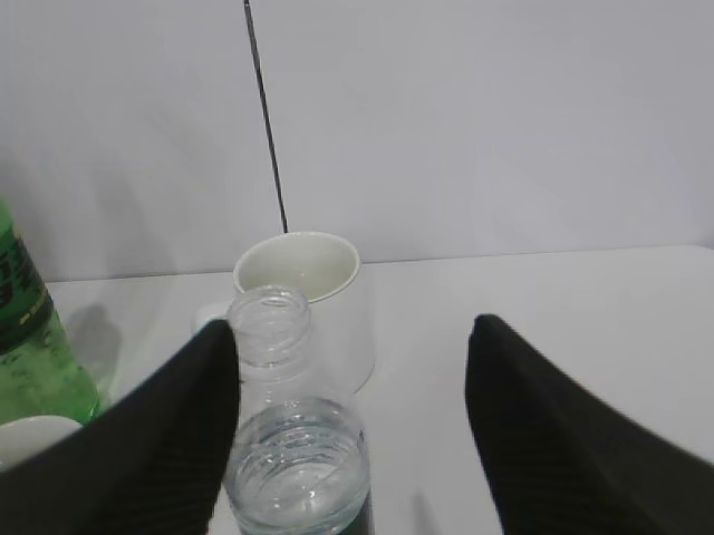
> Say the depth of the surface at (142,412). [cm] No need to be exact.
8 cm.
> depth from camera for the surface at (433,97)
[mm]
407 mm.
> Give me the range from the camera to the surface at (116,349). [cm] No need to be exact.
42 cm.
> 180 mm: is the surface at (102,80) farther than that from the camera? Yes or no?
Yes.
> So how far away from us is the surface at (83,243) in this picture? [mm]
491 mm.
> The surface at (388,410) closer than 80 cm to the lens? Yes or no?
Yes.
